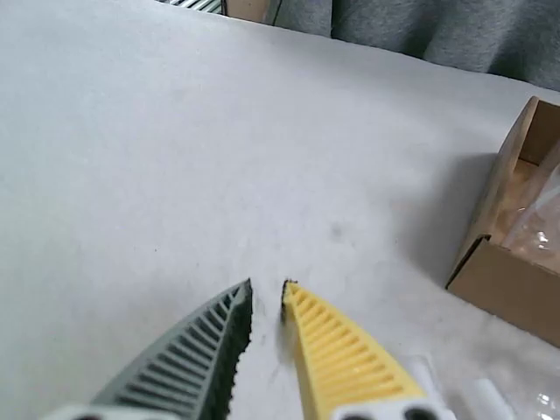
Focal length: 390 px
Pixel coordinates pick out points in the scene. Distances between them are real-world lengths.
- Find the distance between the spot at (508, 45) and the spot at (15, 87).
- 0.451 meters
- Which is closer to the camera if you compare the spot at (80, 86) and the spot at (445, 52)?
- The spot at (80, 86)
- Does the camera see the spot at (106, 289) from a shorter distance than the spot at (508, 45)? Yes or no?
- Yes
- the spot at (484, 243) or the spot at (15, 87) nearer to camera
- The spot at (484, 243)
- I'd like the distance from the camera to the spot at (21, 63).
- 0.354 meters
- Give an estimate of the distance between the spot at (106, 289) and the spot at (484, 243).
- 0.193 meters
